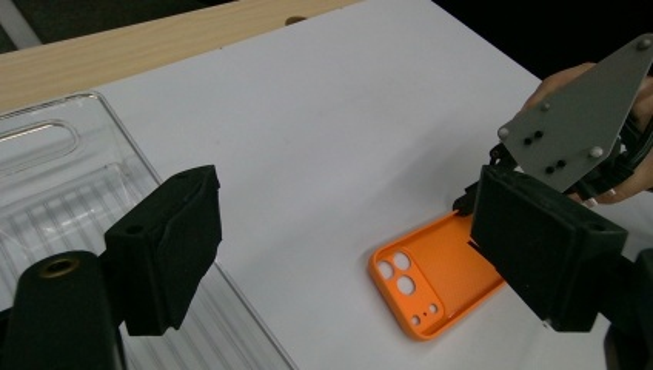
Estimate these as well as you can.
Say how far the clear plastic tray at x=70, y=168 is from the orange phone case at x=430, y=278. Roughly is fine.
298 mm.
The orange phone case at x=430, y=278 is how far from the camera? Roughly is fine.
280 mm.
